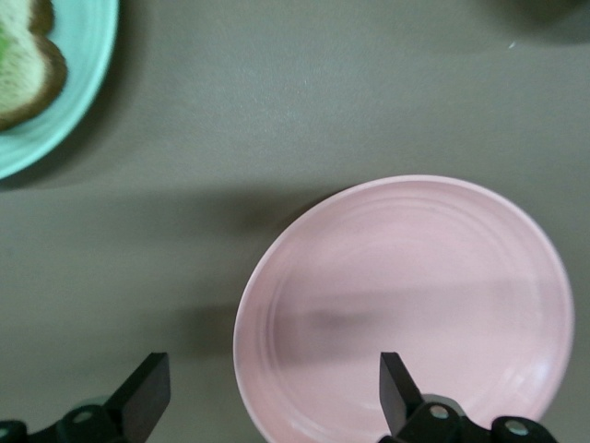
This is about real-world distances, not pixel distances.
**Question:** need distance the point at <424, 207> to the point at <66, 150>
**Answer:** 20.4 centimeters

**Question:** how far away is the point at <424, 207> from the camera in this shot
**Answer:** 20.4 centimeters

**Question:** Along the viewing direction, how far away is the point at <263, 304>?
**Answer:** 20.5 centimeters

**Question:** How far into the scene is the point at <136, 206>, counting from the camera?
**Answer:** 20.6 centimeters

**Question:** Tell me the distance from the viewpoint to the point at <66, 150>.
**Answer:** 19.8 centimeters

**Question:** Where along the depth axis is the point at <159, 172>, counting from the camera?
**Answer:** 20.3 centimeters

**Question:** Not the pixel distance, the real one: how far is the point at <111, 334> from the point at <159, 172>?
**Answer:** 10.6 centimeters

